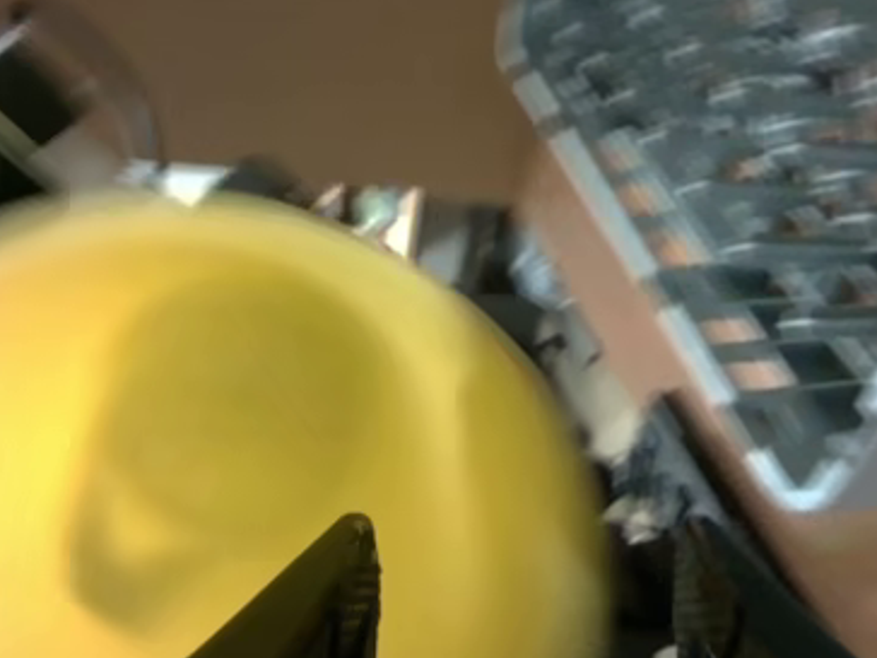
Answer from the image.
- fingertips to the yellow cup at 27,557 (inches): 3.4 to the left, 1.2 down, 1.1 forward
